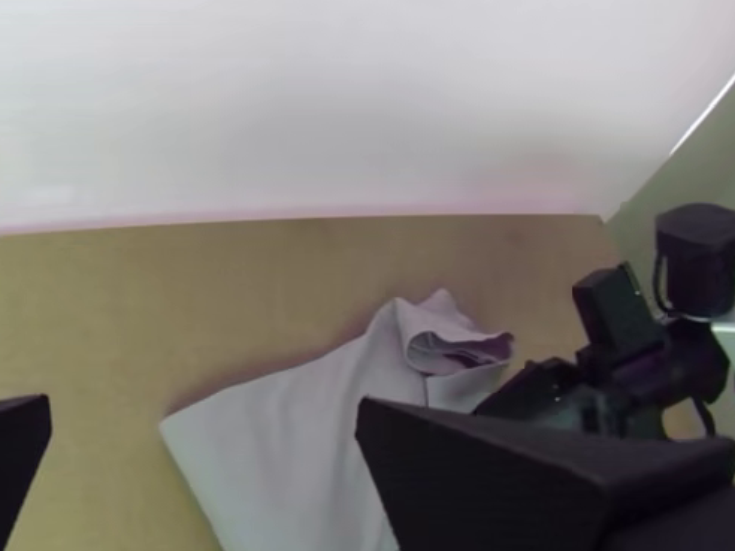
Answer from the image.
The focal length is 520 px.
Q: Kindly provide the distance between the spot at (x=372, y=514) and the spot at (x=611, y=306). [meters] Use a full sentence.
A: A string stretched from the spot at (x=372, y=514) to the spot at (x=611, y=306) would measure 0.218 meters.
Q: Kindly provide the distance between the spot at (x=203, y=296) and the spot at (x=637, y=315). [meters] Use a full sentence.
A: A string stretched from the spot at (x=203, y=296) to the spot at (x=637, y=315) would measure 0.344 meters.
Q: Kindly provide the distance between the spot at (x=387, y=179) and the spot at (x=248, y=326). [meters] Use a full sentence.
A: A string stretched from the spot at (x=387, y=179) to the spot at (x=248, y=326) would measure 0.244 meters.
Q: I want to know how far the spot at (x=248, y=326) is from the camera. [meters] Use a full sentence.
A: The estimated depth of the spot at (x=248, y=326) from the camera is 0.434 meters.
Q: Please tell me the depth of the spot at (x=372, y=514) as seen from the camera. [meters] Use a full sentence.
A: The picture puts the spot at (x=372, y=514) at a depth of 0.350 meters.
